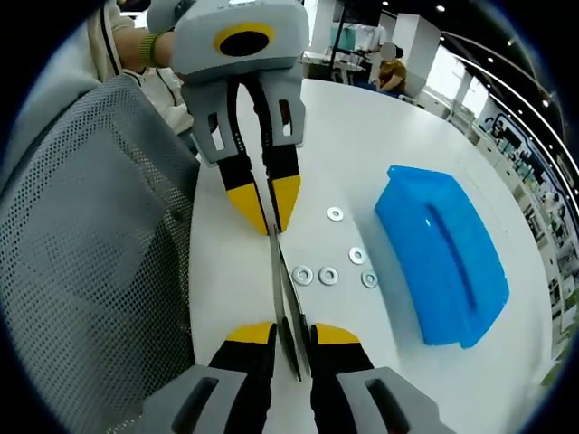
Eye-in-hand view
more distant: the point at (396, 211) or the point at (365, 191): point at (365, 191)
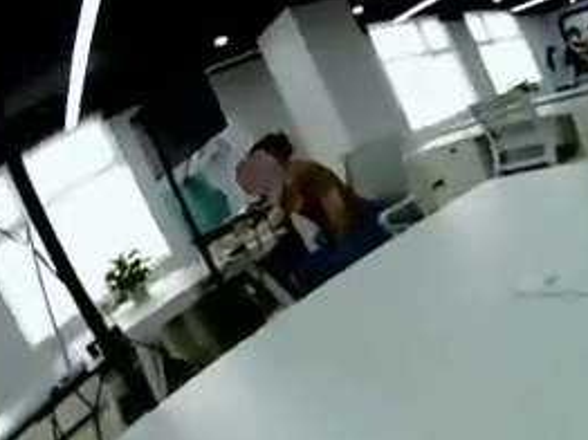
more distant: the point at (93, 66) or the point at (173, 158): point at (93, 66)
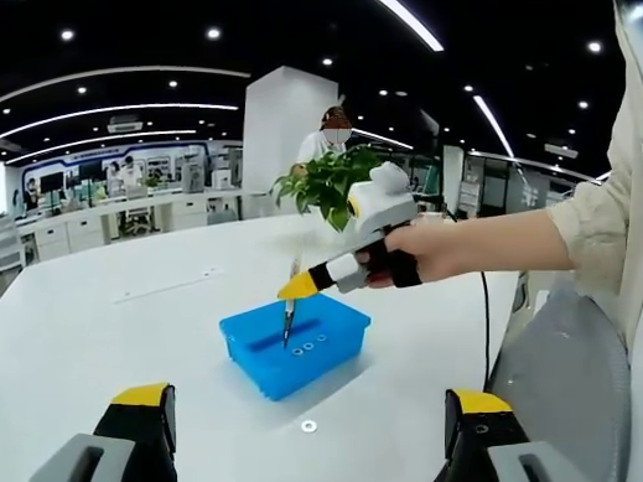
more distant: the point at (424, 429) or the point at (161, 109): point at (161, 109)
